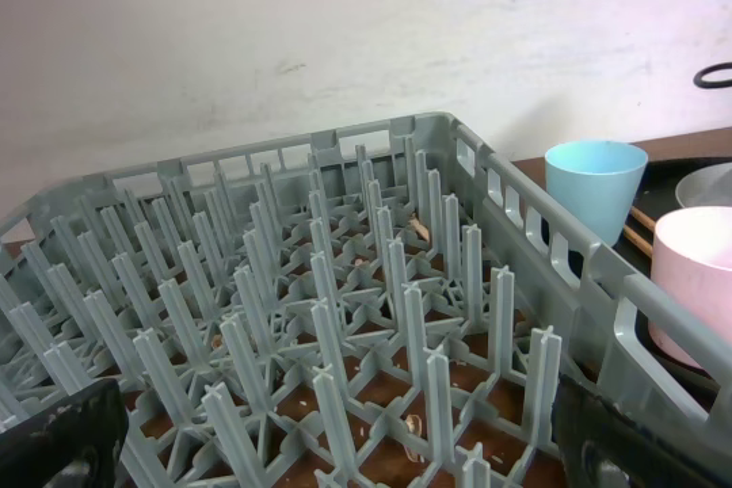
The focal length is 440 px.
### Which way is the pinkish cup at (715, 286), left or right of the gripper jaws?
right

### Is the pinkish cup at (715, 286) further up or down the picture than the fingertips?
up

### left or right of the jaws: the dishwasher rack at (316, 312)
left

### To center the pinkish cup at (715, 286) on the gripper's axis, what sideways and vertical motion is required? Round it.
20 centimetres right, 5 centimetres down

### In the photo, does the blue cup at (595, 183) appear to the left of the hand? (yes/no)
no

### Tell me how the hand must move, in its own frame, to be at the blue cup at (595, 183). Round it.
21 centimetres right, 4 centimetres down, 27 centimetres forward

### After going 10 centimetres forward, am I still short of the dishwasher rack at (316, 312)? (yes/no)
yes

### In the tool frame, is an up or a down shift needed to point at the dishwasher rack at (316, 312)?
down

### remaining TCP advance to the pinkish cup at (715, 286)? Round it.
13 centimetres

